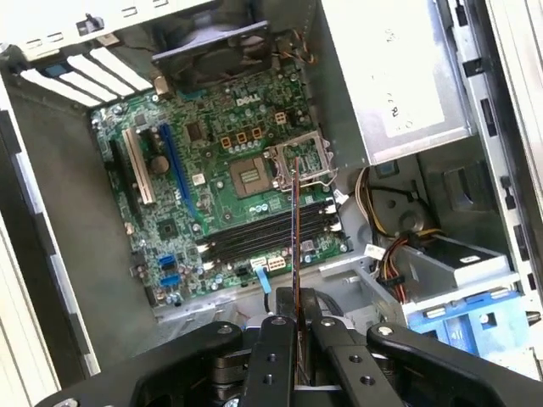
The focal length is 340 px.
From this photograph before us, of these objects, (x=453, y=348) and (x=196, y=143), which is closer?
(x=453, y=348)

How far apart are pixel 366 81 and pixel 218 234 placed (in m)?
0.23

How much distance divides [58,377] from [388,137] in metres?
0.30

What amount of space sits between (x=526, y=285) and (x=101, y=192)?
40.2 cm

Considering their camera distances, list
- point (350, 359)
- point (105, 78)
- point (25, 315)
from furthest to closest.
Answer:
1. point (105, 78)
2. point (25, 315)
3. point (350, 359)

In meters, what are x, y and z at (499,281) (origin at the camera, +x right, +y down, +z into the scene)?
(0.165, 0.054, 0.241)

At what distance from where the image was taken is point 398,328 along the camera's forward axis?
11.0 cm

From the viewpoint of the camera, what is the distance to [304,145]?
383mm

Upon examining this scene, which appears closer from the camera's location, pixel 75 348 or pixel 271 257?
pixel 75 348

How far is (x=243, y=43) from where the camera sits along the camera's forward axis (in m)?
0.26

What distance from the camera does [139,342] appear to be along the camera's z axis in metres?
0.35

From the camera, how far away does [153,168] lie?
38.1cm

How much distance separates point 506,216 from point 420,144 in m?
0.08

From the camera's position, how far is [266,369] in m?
0.09

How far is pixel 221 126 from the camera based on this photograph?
1.261 feet

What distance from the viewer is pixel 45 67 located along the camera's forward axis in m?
0.25

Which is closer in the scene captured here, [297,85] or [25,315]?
[25,315]

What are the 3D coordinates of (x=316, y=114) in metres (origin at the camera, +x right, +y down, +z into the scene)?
(0.052, -0.107, 0.387)

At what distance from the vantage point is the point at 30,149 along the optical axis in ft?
0.91

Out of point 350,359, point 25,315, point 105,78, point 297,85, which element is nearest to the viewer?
point 350,359

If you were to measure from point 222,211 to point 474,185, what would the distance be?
0.25 meters

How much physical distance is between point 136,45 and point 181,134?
0.435 feet

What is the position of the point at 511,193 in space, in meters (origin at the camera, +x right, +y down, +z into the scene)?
(0.169, -0.010, 0.235)
